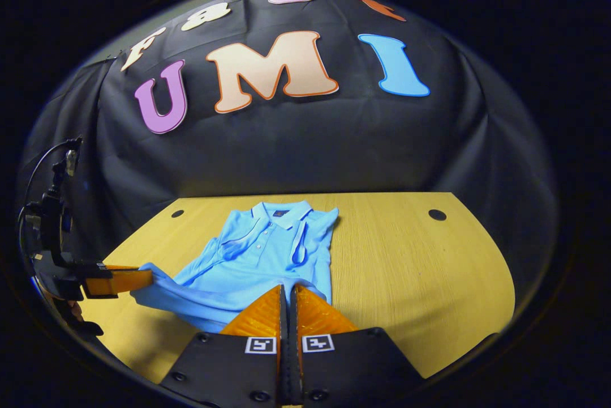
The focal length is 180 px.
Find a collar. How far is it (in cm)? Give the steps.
Pixel: (300, 208)
Edges: (253, 216), (306, 214)
Size in the image = sqrt((306 - 253)**2 + (216 - 214)**2) = 53 px
Physical size ~ 13.9 cm
Depth = focal length * physical size / size in the image = 180 * 13.9 / 53 = 47.2 cm
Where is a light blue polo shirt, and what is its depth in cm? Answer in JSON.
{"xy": [267, 253], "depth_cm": 36.2}
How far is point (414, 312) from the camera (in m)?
0.18
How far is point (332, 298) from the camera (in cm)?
24.7
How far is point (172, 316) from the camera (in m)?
0.22
